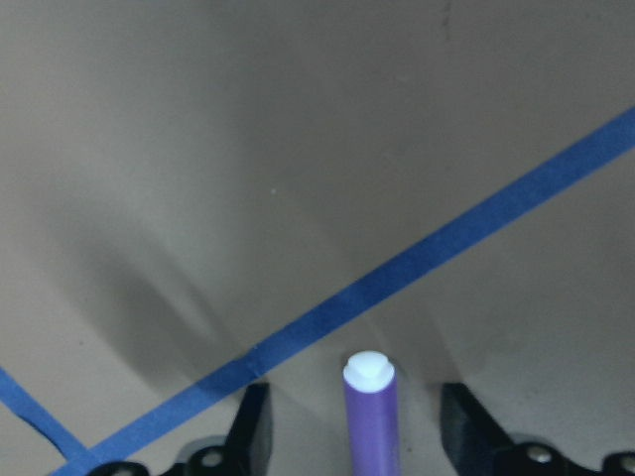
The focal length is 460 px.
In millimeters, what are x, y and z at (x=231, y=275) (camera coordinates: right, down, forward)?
(-26, 10, 134)

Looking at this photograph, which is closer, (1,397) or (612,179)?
(612,179)

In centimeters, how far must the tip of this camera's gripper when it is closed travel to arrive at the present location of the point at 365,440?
2.3

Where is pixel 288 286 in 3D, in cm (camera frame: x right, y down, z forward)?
(-0.9, 1.4, 13.5)

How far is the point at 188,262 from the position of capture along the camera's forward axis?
0.437 ft

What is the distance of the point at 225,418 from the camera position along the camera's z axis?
15.0 centimetres

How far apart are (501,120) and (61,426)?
0.166m

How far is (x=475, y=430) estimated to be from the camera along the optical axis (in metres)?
0.123

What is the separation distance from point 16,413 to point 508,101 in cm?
17.8

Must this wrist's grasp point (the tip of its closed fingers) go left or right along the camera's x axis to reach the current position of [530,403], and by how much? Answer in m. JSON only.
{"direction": "right", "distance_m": 0.055}

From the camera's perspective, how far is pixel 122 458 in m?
0.157

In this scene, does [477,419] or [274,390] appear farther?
[274,390]

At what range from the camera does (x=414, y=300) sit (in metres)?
0.136

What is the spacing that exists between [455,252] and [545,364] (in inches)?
1.90

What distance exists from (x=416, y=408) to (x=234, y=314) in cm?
6.6

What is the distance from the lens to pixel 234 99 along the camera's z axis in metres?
0.119

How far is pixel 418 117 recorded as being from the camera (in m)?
0.120

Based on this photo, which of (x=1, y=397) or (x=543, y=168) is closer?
(x=543, y=168)

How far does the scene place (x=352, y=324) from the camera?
13.9 cm

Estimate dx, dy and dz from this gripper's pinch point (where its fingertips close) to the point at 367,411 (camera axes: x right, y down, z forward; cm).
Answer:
(0.1, -0.8, -2.7)

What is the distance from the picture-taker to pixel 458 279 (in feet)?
0.439

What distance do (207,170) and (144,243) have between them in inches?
1.14

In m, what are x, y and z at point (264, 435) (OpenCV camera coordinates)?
(-0.017, 0.060, 0.140)

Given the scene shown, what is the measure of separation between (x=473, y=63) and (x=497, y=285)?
0.062 metres
